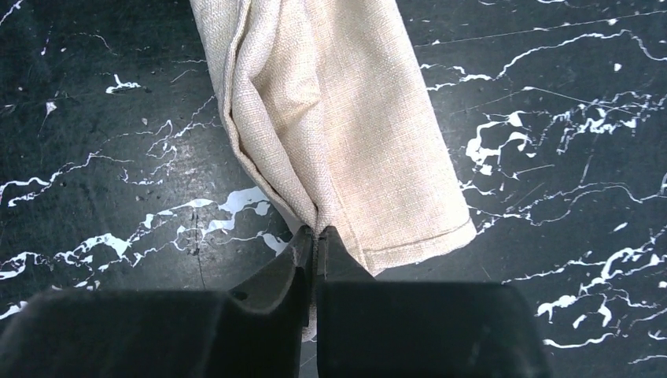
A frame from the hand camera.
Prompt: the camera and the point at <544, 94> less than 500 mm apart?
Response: yes

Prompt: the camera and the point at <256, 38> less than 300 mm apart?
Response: yes

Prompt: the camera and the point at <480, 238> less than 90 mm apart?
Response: no

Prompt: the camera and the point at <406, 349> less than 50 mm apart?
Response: yes

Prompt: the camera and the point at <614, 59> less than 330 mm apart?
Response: yes

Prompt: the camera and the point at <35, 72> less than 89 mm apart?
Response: no

